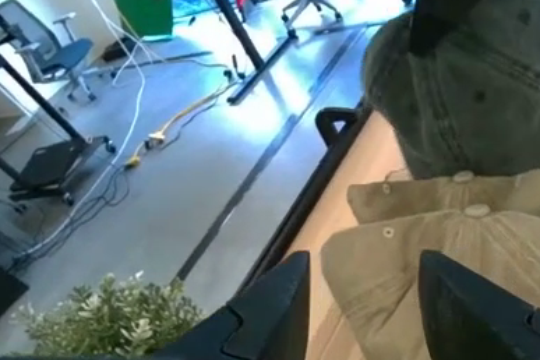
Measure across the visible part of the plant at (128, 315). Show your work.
Real size ~ 13.9 cm
Endpoints: (17, 321), (198, 312)
Apparent size = sqrt((198 - 17)**2 + (321 - 312)**2) = 181 px
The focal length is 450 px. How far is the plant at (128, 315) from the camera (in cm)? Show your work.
Depth = focal length * real size / apparent size = 450 * 13.9 / 181 = 34.6 cm
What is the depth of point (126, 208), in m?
2.66
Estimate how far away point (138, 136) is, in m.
3.36
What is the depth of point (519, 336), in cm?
6.5
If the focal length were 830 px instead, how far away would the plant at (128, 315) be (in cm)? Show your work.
Depth = focal length * real size / apparent size = 830 * 13.9 / 181 = 63.7 cm
